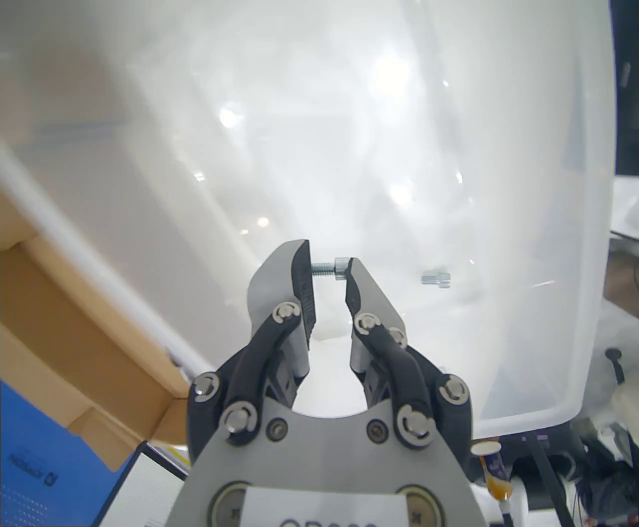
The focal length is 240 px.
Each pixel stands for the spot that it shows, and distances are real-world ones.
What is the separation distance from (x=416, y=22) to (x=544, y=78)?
3.01 inches

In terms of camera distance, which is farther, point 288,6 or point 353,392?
point 353,392

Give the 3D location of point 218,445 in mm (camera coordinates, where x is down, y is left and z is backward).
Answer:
(45, 24, -57)

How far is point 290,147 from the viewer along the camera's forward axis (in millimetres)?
152

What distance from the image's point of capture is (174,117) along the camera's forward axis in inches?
5.87

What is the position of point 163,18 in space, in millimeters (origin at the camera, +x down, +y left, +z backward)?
(-136, 84, -119)

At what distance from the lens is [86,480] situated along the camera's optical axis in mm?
1355

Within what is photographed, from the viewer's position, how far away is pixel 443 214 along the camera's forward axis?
0.536 ft

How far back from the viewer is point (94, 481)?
4.560 feet

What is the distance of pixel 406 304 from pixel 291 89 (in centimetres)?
18.1

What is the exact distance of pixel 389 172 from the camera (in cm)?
15.4

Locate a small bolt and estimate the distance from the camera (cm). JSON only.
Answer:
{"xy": [328, 268], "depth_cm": 13.0}

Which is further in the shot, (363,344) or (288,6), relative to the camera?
(288,6)

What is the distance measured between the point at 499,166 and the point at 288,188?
0.135m

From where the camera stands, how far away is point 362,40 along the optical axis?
11.9 centimetres

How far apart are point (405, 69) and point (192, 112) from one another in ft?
0.422

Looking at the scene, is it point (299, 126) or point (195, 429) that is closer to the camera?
point (195, 429)

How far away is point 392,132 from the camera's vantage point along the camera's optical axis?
14.1 centimetres
